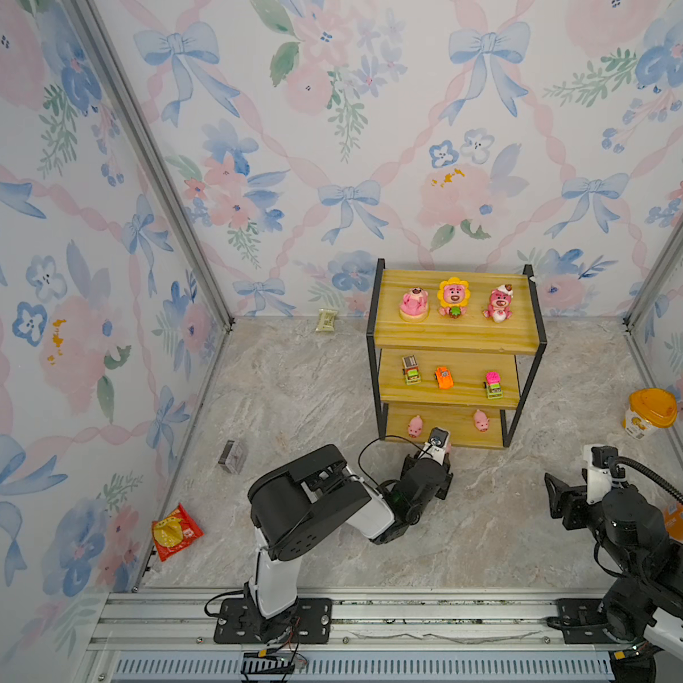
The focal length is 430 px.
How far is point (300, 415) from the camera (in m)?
1.031
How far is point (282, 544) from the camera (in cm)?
47.5
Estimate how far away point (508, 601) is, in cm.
79.2
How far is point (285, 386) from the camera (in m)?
1.081
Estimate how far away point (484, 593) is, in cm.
80.5
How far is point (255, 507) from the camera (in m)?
0.509
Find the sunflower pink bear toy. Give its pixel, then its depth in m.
(453, 293), 0.721 m
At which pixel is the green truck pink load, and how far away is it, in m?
(493, 383), 0.837 m
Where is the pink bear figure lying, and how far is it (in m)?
(499, 304), 0.716 m
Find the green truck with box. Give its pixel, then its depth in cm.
(410, 364), 85.5 cm
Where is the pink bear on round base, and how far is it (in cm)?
(415, 306), 72.8 cm
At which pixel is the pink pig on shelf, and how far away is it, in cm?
(481, 423), 97.6 cm
